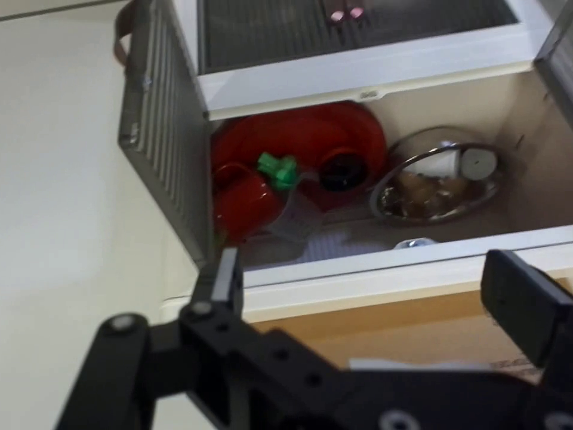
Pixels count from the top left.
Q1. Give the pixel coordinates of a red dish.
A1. (278, 131)

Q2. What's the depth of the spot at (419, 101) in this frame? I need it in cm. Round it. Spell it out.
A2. Fifty-eight centimetres

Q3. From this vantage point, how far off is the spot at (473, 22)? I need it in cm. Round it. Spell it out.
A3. Fifty-three centimetres

